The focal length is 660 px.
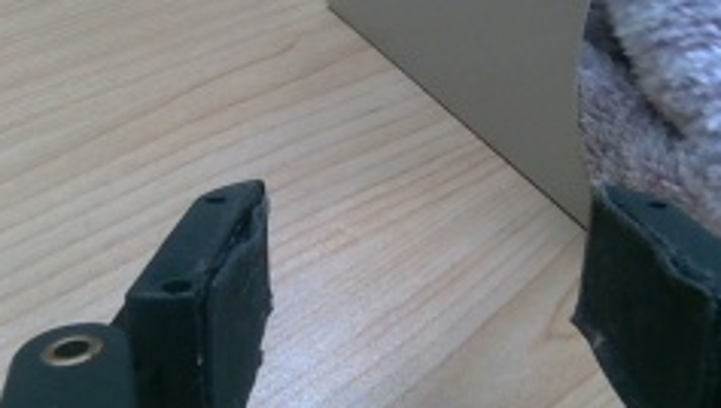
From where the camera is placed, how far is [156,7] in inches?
9.19

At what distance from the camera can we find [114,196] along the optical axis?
170mm

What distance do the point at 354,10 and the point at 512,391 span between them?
141mm

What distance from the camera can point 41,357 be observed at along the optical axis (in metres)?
0.065

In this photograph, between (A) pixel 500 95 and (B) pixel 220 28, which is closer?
(A) pixel 500 95

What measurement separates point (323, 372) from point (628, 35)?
0.341 feet

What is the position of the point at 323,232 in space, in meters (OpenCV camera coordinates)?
(-0.009, 0.007, 0.167)

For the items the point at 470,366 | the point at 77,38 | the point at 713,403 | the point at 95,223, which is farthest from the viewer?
the point at 77,38

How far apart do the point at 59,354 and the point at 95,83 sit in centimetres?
15.2

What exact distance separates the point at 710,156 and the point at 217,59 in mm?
147

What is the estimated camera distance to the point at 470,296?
156 mm

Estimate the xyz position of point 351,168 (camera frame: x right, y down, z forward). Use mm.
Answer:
(-2, -10, 183)

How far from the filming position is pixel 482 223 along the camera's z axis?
173 mm

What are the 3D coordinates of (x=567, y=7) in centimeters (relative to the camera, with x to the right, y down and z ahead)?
(4.9, -4.6, 15.5)

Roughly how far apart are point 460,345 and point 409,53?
0.336ft

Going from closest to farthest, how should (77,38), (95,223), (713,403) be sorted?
1. (713,403)
2. (95,223)
3. (77,38)

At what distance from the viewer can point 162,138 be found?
186 mm

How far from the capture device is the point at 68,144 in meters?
0.182

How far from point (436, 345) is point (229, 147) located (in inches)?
3.21

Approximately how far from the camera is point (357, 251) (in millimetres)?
163

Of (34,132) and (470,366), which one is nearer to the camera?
(470,366)

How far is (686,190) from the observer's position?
0.487 feet

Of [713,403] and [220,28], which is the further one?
[220,28]
